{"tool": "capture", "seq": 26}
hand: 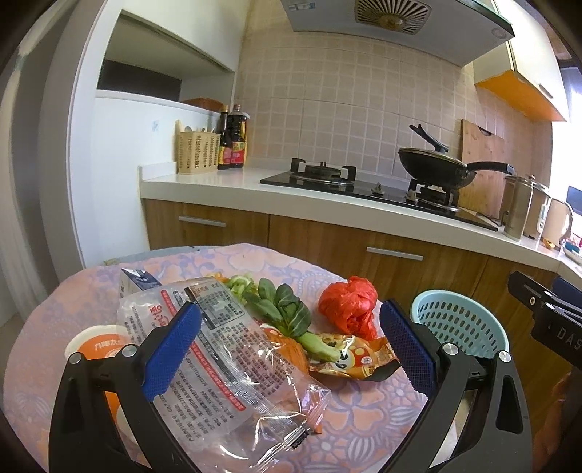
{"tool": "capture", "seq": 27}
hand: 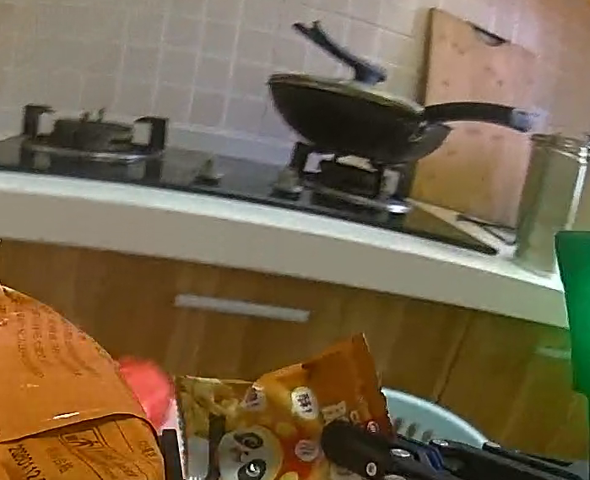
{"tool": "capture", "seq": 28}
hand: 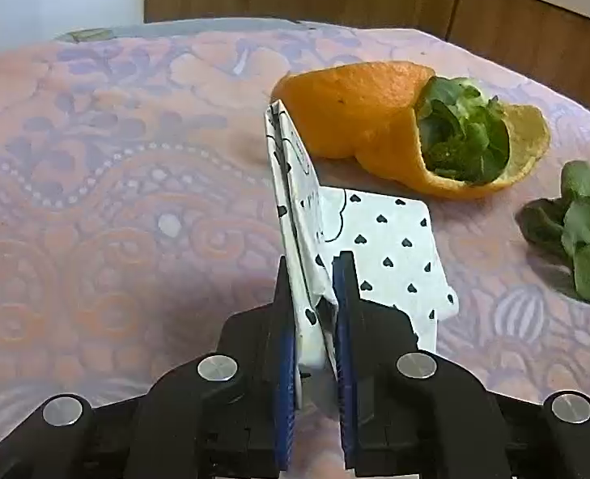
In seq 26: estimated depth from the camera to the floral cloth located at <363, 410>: 15.6 centimeters
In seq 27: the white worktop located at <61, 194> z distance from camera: 45.6 centimeters
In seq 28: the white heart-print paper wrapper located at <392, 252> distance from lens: 14.8 centimeters
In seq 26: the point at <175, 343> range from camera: 7.8 centimeters
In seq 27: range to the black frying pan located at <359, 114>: 72.9 centimeters
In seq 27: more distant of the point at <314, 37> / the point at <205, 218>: the point at <314, 37>
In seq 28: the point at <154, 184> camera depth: 22.9 centimeters
